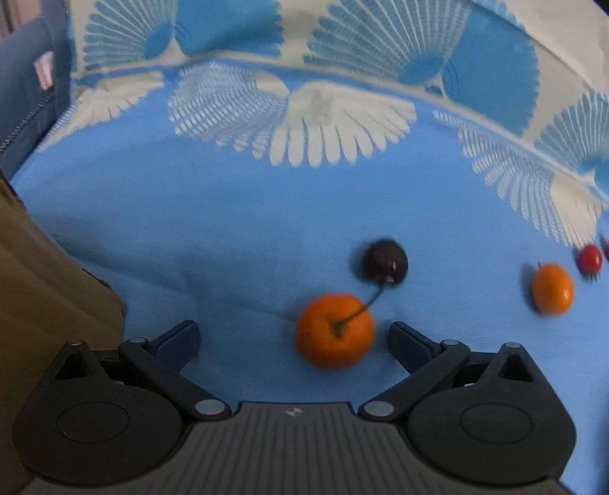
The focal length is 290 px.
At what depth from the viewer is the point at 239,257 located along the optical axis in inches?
6.60

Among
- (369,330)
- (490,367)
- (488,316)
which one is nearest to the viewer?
(490,367)

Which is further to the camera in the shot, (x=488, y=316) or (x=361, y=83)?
(x=361, y=83)

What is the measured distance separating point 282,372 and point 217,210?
0.11 metres

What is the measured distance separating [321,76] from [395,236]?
0.635 ft

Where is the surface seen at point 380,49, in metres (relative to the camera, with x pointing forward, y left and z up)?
(0.232, -0.078, 0.199)

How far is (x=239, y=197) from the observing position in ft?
0.62

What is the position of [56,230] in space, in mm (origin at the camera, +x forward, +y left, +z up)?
(168, 201, 15)

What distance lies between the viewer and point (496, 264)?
0.18 meters

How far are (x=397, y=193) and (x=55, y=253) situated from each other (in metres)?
0.21

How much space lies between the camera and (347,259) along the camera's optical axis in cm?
17.0

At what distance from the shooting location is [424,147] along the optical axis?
8.97 inches

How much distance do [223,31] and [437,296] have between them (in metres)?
0.32

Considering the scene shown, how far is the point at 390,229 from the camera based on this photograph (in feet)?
0.60

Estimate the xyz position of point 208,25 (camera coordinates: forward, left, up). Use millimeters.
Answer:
(229, 102, 241)

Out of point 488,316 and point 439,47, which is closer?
point 488,316

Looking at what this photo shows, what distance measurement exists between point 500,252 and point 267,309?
6.93 inches

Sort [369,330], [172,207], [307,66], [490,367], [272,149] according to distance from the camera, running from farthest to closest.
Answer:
1. [307,66]
2. [272,149]
3. [172,207]
4. [369,330]
5. [490,367]

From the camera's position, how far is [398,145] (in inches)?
8.84

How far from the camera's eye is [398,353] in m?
0.13

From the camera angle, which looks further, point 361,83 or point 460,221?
point 361,83

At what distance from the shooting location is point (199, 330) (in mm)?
146

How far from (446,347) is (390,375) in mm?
58
